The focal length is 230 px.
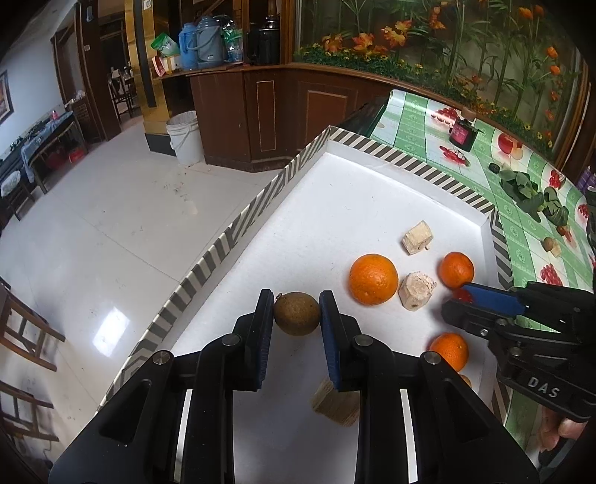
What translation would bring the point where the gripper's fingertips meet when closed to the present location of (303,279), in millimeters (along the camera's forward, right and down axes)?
(30, 6, -10)

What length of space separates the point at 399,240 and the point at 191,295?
0.561 feet

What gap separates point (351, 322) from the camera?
3.67 inches

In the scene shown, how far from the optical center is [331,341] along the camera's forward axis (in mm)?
83

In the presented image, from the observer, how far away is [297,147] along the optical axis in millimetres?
1444

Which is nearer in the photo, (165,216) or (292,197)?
(292,197)

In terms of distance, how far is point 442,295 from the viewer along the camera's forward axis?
0.522 feet

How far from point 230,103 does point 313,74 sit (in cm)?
51.7

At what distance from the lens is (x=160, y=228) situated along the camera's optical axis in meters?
1.197

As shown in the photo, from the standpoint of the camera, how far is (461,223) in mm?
216

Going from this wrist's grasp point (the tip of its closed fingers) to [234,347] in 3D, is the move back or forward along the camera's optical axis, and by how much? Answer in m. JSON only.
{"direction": "back", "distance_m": 0.055}

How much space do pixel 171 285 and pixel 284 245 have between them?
1.022 meters

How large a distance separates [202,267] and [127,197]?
1796 mm

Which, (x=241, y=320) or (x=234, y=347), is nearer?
(x=234, y=347)

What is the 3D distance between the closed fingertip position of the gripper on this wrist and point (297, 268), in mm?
38

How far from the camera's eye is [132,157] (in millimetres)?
1777

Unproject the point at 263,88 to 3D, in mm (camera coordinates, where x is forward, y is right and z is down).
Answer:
(1090, -182, -891)

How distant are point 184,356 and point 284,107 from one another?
4.757 feet

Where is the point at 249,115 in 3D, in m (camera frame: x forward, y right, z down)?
(1.211, -0.278, -0.767)

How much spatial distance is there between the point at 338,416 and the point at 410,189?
0.781ft

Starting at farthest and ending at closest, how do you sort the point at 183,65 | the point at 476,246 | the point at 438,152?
the point at 183,65, the point at 438,152, the point at 476,246

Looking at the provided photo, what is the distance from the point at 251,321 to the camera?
94mm

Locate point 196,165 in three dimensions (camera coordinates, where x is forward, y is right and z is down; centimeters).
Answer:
(159.7, -76.4, -60.9)

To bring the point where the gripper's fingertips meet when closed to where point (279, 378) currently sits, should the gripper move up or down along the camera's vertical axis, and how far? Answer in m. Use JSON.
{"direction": "down", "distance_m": 0.045}

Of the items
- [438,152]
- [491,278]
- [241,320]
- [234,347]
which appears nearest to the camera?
[234,347]

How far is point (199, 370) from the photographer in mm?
62
